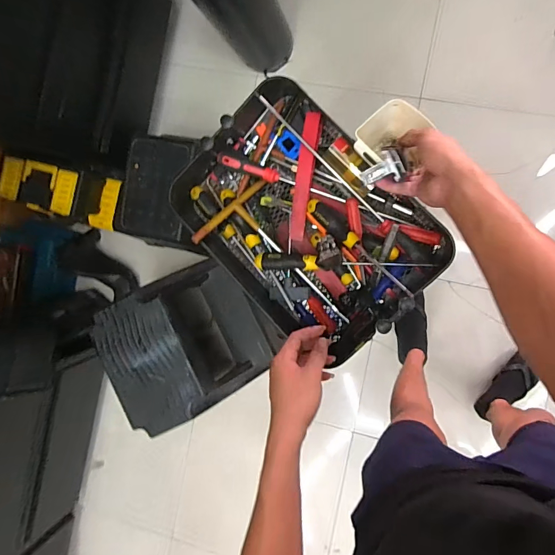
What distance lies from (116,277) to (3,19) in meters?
0.96

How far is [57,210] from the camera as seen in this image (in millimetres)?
1315

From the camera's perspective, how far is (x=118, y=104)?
1.27 meters

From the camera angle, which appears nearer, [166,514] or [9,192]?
[9,192]

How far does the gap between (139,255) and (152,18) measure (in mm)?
839

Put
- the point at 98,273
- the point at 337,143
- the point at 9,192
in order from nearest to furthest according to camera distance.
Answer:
the point at 337,143 → the point at 9,192 → the point at 98,273

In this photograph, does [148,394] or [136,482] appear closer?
[148,394]

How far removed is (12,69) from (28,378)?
85.5 cm

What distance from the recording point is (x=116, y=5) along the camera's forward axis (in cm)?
113.6

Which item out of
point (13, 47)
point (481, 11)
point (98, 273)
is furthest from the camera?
point (98, 273)

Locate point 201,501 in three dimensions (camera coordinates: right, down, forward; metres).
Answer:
(-0.290, 0.887, 1.707)

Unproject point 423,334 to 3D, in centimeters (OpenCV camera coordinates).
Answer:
(49.7, 18.6, 127.6)

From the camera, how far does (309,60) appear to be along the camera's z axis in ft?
4.39

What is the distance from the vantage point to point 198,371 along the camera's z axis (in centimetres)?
114.6

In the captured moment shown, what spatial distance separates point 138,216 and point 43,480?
3.289 ft

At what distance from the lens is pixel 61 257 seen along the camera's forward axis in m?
1.54

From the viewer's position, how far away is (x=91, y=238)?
62.78 inches

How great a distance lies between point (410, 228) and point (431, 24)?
1.02 meters

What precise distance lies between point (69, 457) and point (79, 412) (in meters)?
0.17

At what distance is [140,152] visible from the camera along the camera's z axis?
1270mm

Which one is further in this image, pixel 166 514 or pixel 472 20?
pixel 166 514

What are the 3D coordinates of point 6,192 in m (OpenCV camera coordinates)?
(-0.891, -0.294, 1.374)

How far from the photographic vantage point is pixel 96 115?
1.22 m
